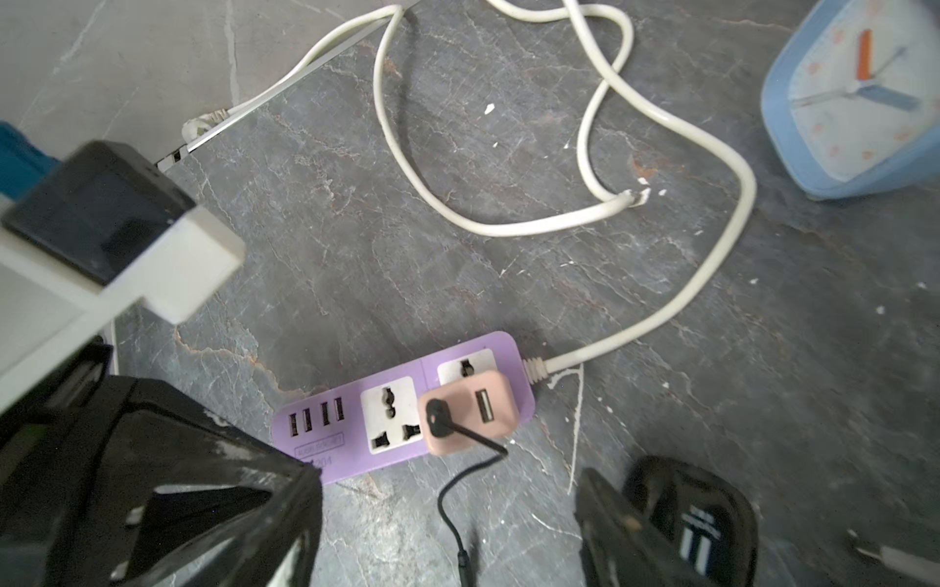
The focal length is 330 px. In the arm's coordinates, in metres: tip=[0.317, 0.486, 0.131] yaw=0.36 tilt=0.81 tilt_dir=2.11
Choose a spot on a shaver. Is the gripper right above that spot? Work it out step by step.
Shaver: at (696, 524)
Where the gripper would land: (488, 446)
Gap right in the image ≈ 0.095 m
Gap up in the image ≈ -0.025 m
Image right, in the arm's axes = (cos(yaw), sin(yaw)) = (cos(0.36), sin(0.36)) = (0.936, 0.352)
Image up, in the arm's axes = (-sin(yaw), cos(yaw)) = (-0.352, 0.936)
Move = gap right × image right + gap up × image up = 0.095 × (0.936, 0.352) + (-0.025) × (-0.352, 0.936) = (0.098, 0.010) m
Target = tip + move = (0.317, 0.486) + (0.098, 0.010) = (0.415, 0.496) m
Length of the move = √(0.098² + 0.010²) = 0.099 m
Lined up (within 0.02 m)? 0.099 ≥ 0.02, so no
